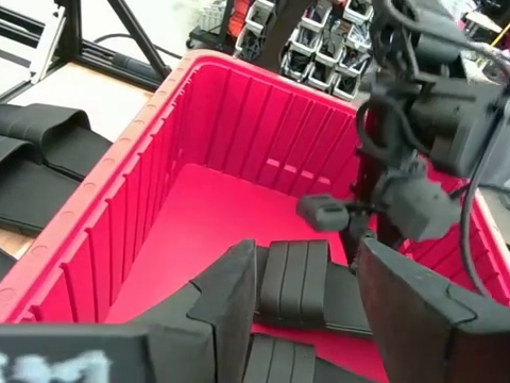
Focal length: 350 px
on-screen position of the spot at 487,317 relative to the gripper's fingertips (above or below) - below
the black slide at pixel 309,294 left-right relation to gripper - right
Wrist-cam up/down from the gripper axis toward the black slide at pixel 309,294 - down
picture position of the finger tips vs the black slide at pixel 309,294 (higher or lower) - higher
